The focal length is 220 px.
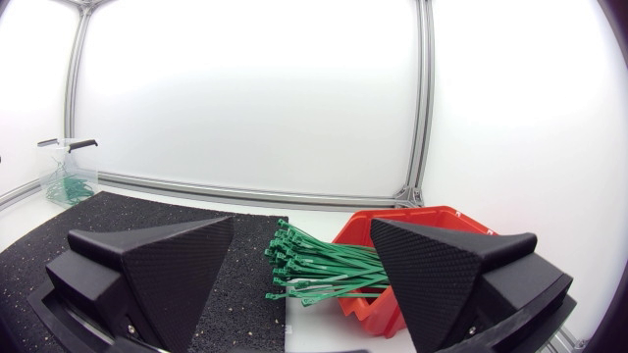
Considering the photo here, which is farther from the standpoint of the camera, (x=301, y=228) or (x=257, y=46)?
(x=257, y=46)

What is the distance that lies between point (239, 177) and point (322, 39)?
1.528 feet

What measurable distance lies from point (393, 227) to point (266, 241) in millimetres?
367

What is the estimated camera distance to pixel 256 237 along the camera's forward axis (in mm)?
418

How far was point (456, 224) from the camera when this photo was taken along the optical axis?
0.300 meters

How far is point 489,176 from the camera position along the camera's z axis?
342mm

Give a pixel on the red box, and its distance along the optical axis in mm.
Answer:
(433, 216), 331 mm

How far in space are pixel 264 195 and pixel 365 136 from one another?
1.086ft

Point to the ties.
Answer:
(319, 270)

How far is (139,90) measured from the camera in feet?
1.824

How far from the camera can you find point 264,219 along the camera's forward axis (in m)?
0.500

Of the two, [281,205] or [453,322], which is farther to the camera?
[281,205]

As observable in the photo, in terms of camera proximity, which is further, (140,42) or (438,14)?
(140,42)

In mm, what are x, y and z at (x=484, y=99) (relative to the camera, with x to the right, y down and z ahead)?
(388, -143, 351)

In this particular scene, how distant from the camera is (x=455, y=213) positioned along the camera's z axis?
0.318m

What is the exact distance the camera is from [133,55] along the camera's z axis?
0.525m

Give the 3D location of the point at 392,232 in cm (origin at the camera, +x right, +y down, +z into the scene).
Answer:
(3.5, 2.7, 8.1)

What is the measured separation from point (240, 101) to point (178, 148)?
9.69 inches

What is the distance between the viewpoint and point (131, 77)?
543mm
